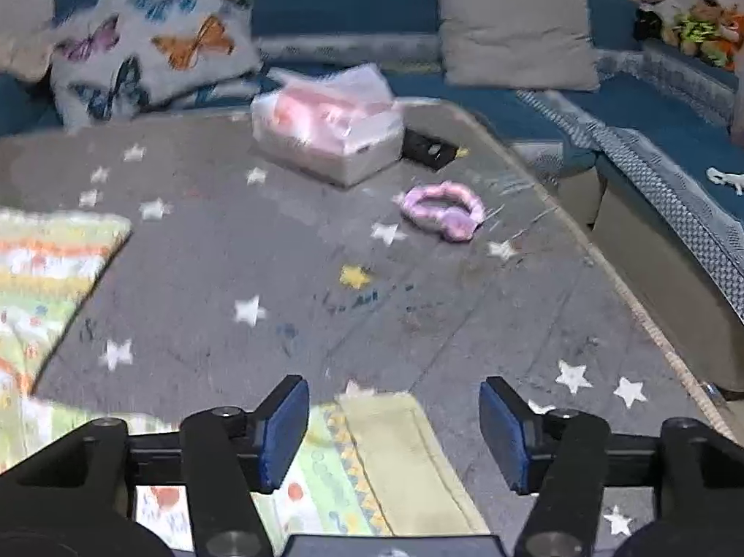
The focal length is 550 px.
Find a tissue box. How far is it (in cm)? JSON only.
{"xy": [338, 128], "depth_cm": 45.6}
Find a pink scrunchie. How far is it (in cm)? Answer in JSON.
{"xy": [452, 210], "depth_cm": 41.9}
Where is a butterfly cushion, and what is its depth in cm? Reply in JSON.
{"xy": [164, 36], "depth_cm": 139.8}
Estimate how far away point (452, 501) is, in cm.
23.8
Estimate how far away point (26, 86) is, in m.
1.286
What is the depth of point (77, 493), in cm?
6.0
